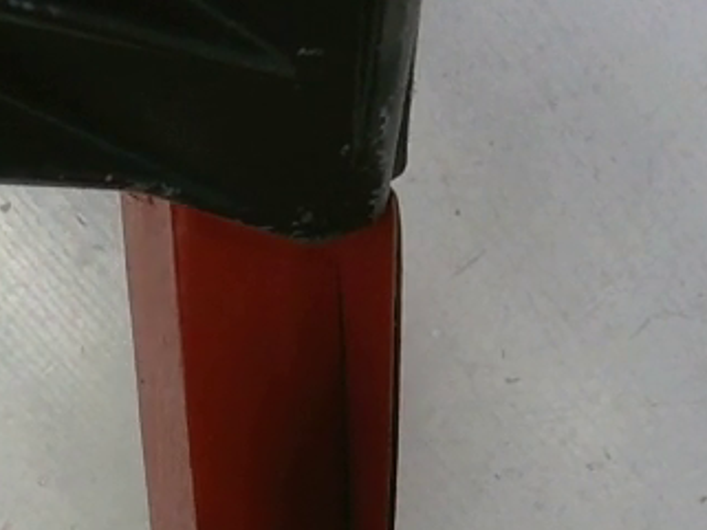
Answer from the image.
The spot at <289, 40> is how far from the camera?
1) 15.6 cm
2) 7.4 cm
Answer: 2) 7.4 cm
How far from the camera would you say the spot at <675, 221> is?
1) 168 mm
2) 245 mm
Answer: 2) 245 mm
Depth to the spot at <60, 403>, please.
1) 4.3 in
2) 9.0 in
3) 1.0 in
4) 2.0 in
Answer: 2) 9.0 in
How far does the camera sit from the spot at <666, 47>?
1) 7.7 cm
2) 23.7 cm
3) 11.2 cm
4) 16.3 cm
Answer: 2) 23.7 cm
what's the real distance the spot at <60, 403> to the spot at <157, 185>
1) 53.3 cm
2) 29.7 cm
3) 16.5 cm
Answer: 3) 16.5 cm
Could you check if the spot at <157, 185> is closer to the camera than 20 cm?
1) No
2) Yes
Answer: 2) Yes
